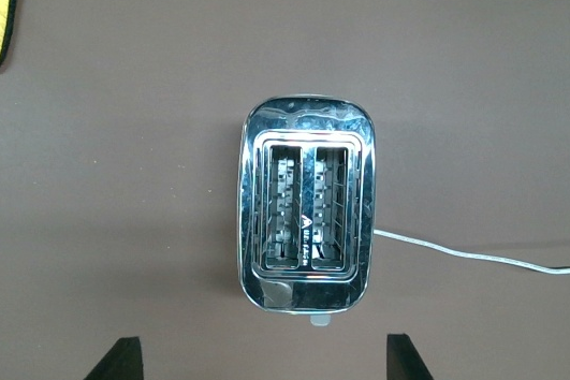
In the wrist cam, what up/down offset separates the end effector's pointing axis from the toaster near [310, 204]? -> up: 9 millimetres
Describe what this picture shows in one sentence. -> A chrome two-slot toaster is seen from above on a plain brownish-grey surface, with its cord running off to the right and the tips of a gripper at the bottom edge.
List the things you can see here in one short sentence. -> A shiny toaster with a pale cord, part of a yellow object with a dark edge, and two dark gripper fingers.
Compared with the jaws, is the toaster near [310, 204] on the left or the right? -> right
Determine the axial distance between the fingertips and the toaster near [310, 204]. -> 315 millimetres
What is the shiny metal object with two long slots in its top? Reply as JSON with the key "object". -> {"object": "toaster"}
